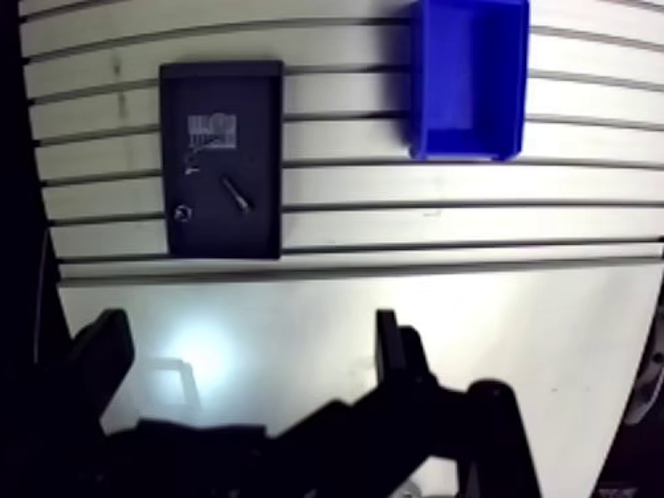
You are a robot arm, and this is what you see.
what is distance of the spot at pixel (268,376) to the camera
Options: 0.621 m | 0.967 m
0.621 m
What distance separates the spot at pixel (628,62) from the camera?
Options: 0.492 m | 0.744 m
0.492 m
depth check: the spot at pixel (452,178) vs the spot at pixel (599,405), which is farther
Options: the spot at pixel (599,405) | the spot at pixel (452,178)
the spot at pixel (599,405)
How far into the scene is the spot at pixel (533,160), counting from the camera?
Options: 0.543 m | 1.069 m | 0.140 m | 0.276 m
0.543 m
